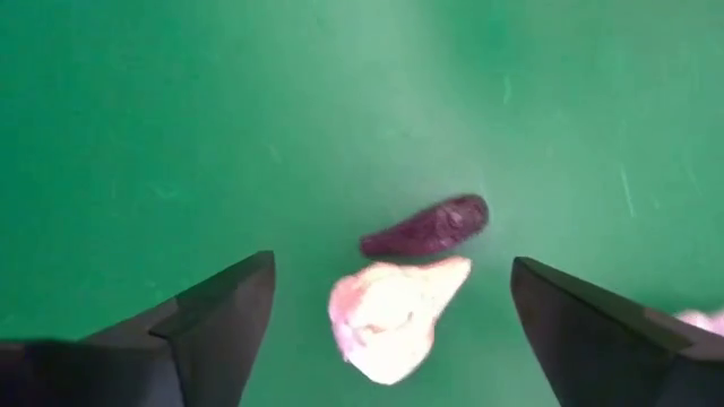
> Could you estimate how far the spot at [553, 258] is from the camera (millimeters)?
167 millimeters
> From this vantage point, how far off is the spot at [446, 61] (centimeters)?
18.3 centimeters
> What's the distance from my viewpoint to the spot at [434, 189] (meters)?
0.177 meters
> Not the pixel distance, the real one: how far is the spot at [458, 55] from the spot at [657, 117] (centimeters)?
9.5 centimeters
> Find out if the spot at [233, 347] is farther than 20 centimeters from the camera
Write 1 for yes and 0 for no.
0
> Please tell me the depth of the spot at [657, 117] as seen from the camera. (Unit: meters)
0.167 meters
